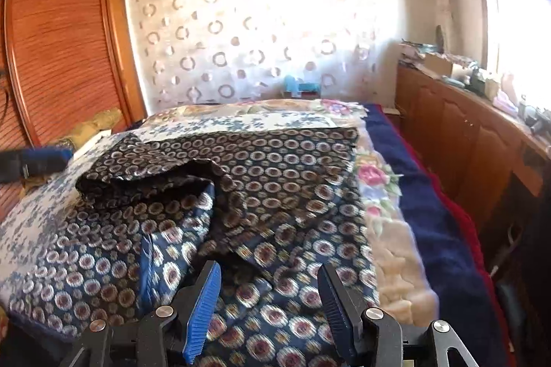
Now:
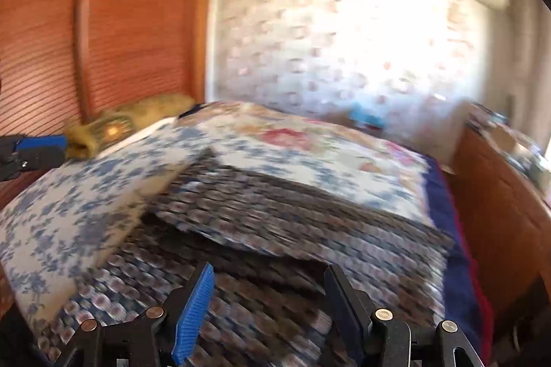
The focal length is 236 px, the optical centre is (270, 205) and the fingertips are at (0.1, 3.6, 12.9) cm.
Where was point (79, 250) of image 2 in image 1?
[43, 241]
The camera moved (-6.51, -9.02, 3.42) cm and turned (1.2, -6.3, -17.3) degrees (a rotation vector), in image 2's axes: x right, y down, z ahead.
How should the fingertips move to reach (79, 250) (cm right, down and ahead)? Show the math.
In image 1: (43, 241)
Lens distortion: too large to triangulate
Depth ≈ 20.3 cm
Right of the camera ≈ -22.2 cm
Down from the camera ≈ 5.3 cm
From the fingertips = (right, down, depth) - fingertips = (-22.2, 5.3, 20.3) - (0.1, 3.6, 12.9) = (-22.3, 1.7, 7.4) cm
Between the fingers? no
